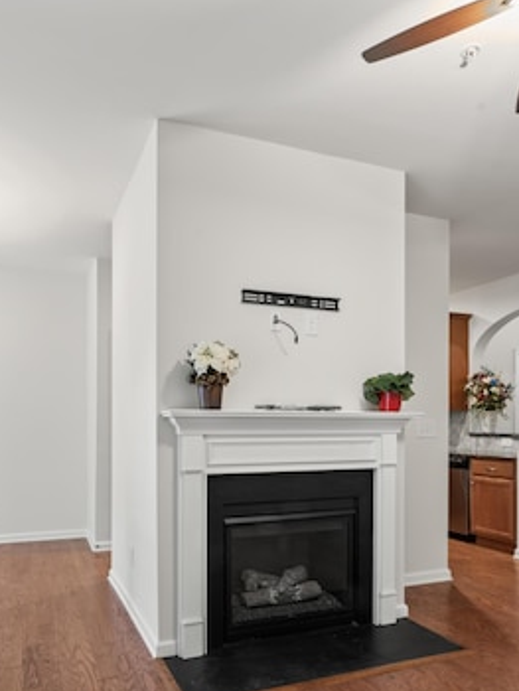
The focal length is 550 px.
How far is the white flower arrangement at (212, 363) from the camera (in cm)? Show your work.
Edges: (184, 362), (240, 362)
Physical span: about 29.2 cm
Span in the image = 240 - 184 = 56 px
Distance = focal length * physical span / span in the image = 550 * 29.2 / 56 = 286.8 cm
